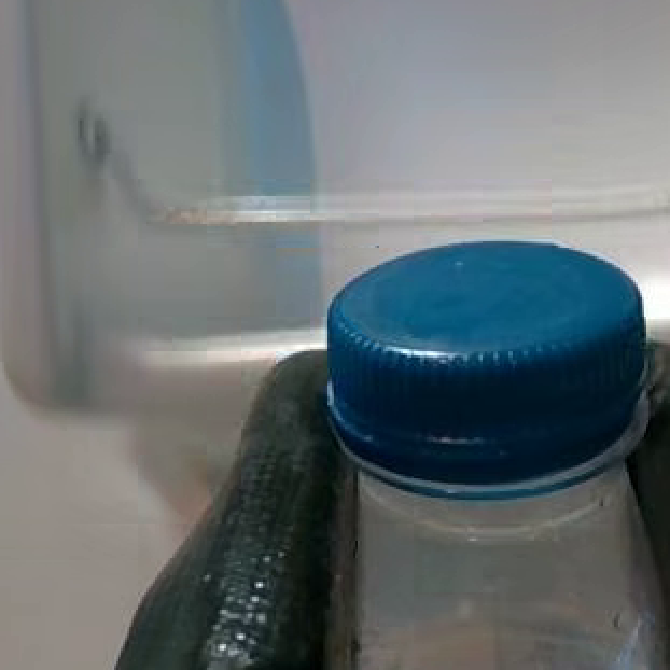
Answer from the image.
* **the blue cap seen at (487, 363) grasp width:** 28 mm
